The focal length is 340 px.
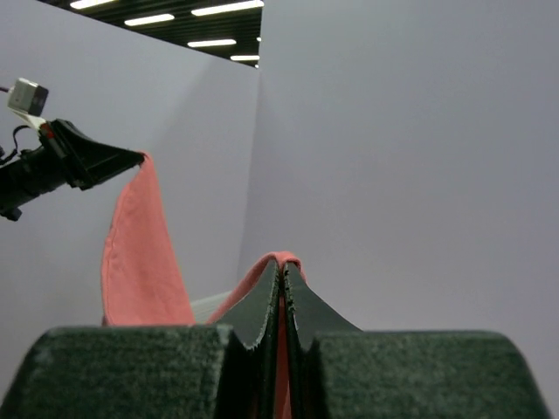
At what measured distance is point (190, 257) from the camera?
117.0cm

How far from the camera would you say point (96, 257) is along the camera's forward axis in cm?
90.7

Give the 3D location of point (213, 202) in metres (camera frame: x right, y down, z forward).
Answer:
(-0.252, -0.045, 1.189)

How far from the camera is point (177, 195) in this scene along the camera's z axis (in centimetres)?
106.8

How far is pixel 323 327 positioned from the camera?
0.252ft

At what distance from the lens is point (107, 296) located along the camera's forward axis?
16.14 inches

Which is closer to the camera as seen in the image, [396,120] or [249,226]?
[396,120]

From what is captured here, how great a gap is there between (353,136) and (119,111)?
0.64 m

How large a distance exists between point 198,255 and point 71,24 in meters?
0.74

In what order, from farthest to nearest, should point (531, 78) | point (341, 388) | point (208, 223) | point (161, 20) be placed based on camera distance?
point (161, 20), point (208, 223), point (531, 78), point (341, 388)

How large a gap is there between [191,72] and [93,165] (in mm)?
625

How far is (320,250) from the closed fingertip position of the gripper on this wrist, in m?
0.97

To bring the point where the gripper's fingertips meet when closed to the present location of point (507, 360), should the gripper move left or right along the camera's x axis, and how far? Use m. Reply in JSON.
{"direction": "right", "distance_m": 0.022}

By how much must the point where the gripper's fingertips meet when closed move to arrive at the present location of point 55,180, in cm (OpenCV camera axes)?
(-32.5, -6.7, 33.1)

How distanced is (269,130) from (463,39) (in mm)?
631

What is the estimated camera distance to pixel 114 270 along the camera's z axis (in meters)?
0.42

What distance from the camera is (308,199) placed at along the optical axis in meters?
1.12

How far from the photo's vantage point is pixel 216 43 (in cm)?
418.0

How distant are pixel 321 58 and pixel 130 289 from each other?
0.90 m

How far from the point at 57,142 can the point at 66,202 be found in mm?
427

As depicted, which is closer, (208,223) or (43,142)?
(43,142)

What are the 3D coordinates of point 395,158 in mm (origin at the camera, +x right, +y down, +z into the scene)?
(295, -154, 932)

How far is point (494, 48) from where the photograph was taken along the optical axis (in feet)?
2.52

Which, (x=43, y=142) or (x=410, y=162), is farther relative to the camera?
(x=410, y=162)

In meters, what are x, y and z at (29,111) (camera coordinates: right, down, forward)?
(-0.343, -0.138, 0.453)

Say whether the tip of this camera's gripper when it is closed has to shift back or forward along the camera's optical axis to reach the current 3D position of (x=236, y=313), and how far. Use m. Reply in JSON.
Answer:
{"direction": "back", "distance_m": 0.063}

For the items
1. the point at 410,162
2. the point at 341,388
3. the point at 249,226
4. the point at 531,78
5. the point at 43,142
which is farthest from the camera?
the point at 249,226
